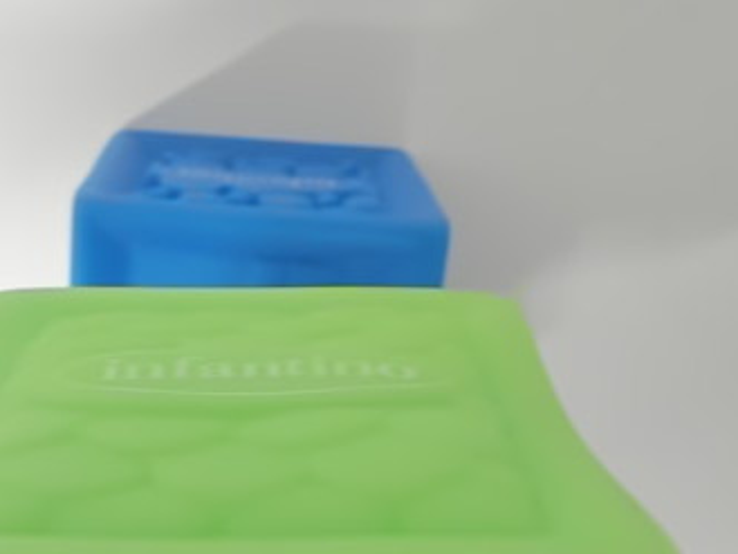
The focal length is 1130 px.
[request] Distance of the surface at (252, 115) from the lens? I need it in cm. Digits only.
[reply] 20
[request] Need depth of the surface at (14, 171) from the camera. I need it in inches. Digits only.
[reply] 8
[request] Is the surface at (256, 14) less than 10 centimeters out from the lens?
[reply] No.
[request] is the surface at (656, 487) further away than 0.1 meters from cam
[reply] Yes.
